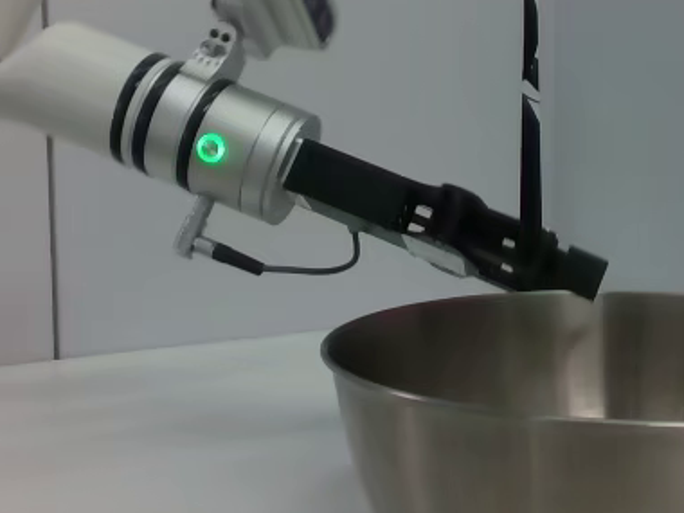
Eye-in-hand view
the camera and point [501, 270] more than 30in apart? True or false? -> false
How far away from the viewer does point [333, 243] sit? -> 36.4in
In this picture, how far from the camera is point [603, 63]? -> 36.3in
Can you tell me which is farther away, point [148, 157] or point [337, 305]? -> point [337, 305]
